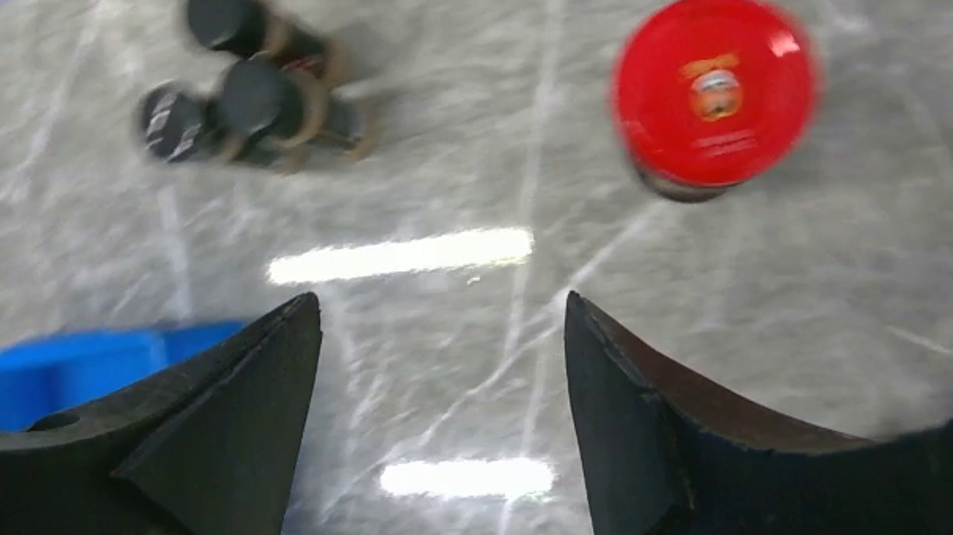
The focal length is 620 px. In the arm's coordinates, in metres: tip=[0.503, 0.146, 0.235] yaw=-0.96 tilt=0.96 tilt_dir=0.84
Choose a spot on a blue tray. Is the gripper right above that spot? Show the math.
Blue tray: at (8, 387)
Spot straight below the gripper: (575, 282)
Offset right in the image ≈ -0.395 m
Offset up in the image ≈ -0.076 m
Image right, in the arm's axes = (cos(yaw), sin(yaw)) = (cos(-0.96), sin(-0.96)) = (0.574, -0.819)
Image up, in the arm's axes = (-sin(yaw), cos(yaw)) = (0.819, 0.574)
Move = offset right * image right + offset up * image up = -0.395 * (0.574, -0.819) + (-0.076) * (0.819, 0.574) = (-0.289, 0.280) m
Target = tip + move = (0.503, 0.146) + (-0.289, 0.280) = (0.214, 0.426) m
Length of the move = sqrt((-0.289)^2 + 0.280^2) = 0.402 m
Lined up (within 0.02 m)? 0.402 >= 0.02, so no
